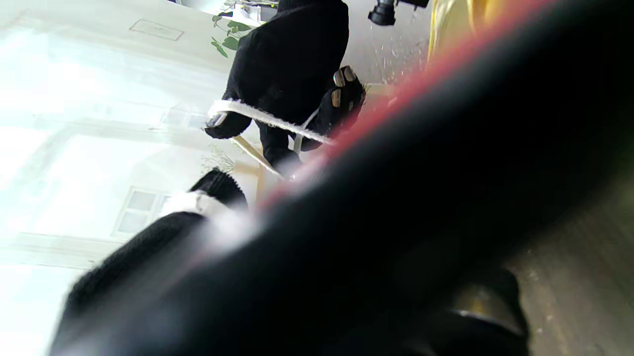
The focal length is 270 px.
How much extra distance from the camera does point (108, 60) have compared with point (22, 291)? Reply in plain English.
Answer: I'd say 24.4 centimetres.
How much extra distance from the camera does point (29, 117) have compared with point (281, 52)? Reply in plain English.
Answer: I'd say 28.5 centimetres.
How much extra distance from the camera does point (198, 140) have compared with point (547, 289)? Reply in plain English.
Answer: I'd say 40.6 centimetres.
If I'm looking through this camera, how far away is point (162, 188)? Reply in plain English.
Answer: Maybe 46.1 centimetres.
